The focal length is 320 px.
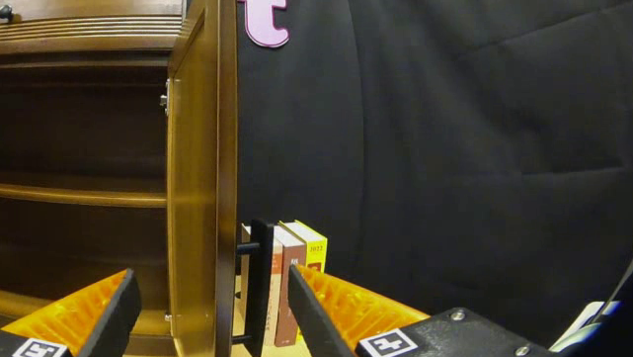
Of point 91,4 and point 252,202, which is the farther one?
point 252,202

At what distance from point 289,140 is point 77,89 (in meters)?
0.685

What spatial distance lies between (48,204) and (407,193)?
3.534ft

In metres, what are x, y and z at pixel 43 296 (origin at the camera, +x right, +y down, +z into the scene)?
(-0.537, 0.336, 0.456)

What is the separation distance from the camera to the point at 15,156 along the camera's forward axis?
1.799 ft

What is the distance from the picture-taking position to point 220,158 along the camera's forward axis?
0.517 feet

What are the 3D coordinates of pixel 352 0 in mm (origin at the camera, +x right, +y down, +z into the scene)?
(209, -812, 1142)

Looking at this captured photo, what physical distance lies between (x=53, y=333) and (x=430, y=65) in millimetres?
1071

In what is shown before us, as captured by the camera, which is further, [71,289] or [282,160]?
[282,160]

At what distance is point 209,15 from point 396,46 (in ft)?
3.297

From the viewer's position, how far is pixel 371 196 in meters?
1.170

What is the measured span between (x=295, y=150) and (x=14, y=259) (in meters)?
0.959

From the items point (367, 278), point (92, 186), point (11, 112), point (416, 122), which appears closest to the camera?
point (92, 186)

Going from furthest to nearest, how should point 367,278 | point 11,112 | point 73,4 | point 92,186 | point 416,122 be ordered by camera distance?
point 367,278 → point 416,122 → point 11,112 → point 92,186 → point 73,4

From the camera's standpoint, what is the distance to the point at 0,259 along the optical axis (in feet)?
1.666

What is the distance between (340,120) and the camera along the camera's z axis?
1113mm

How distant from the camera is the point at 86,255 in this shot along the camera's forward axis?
0.670 meters

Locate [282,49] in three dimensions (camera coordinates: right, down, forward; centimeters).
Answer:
(-9.7, -49.8, 101.0)

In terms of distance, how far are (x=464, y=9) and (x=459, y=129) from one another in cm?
40.2

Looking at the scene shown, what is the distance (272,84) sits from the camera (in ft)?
3.299

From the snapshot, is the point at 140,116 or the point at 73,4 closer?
the point at 73,4

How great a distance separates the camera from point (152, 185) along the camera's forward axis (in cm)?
52.9

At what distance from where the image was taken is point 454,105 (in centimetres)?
87.3
